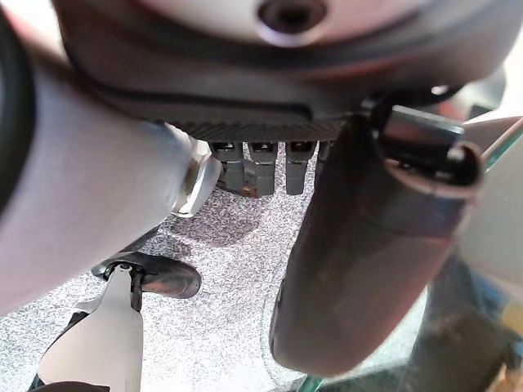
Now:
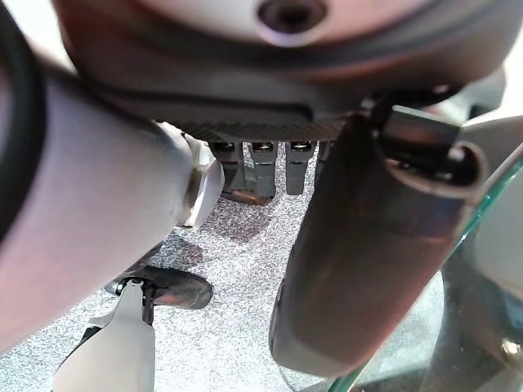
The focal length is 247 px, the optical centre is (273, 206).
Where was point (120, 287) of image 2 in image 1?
[108, 271]
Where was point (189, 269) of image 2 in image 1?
[179, 258]
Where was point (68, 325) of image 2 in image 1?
[50, 310]
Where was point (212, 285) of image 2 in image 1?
[201, 275]
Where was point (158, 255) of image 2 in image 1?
[148, 241]
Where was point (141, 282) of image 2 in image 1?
[130, 267]
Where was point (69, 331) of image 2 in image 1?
[51, 316]
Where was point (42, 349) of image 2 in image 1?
[20, 334]
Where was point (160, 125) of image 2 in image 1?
hidden
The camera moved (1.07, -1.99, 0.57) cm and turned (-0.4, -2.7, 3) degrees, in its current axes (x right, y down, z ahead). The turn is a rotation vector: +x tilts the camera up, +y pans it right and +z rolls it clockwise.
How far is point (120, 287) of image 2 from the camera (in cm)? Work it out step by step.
In image 1: (108, 271)
Lens distortion: small
With the camera's turn undone = (108, 271) rotated by (0.4, 2.7, -3) degrees = (128, 275)
Parallax in y = 275 - 287 = -12 px
Pixels from centre = 275 - 206 = 69 px
Depth = (focal length * move down - pixels from centre * move ahead) / parallax = (247 * (-1.99) - 69 * 0.57) / (-12) = (-491.53 - 39.33) / (-12) = -530.86 / (-12) = 44.2 cm
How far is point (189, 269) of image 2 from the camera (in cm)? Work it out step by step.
In image 1: (179, 258)
Lens distortion: small
With the camera's turn undone = (179, 258) rotated by (0.4, 2.7, -3) degrees = (195, 260)
Parallax in y = 260 - 269 = -9 px, too small to triangulate
Depth ≈ 53.3 cm
